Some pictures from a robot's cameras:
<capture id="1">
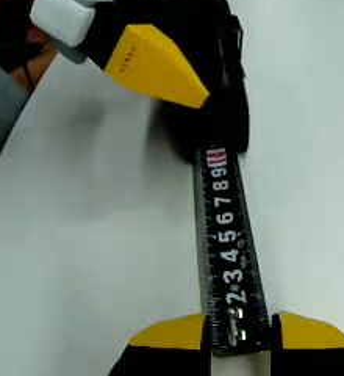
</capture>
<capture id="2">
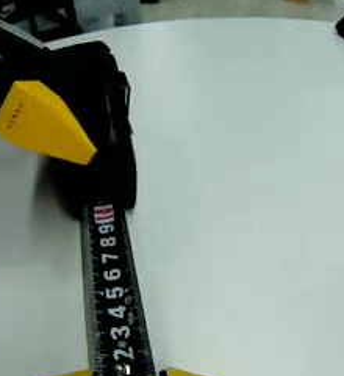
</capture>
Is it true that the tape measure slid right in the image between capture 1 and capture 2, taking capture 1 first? No.
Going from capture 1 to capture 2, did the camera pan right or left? Right.
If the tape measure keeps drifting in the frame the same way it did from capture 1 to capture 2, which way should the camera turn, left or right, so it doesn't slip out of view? Left.
